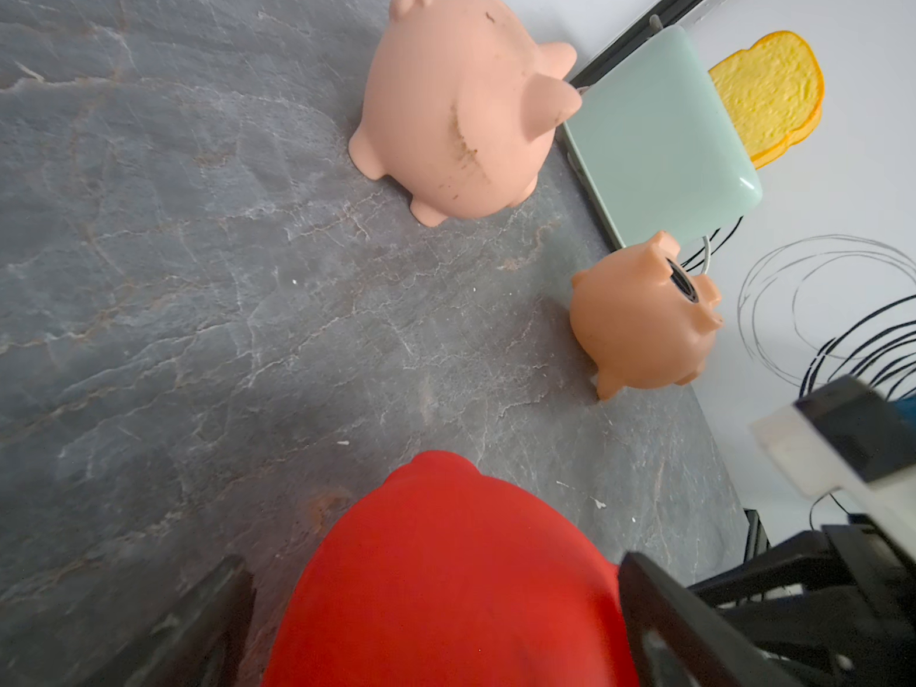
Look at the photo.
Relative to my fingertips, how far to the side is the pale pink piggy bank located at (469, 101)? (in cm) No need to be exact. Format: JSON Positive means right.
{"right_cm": 2}
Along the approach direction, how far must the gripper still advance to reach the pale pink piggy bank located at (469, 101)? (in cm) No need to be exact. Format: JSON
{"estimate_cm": 16}
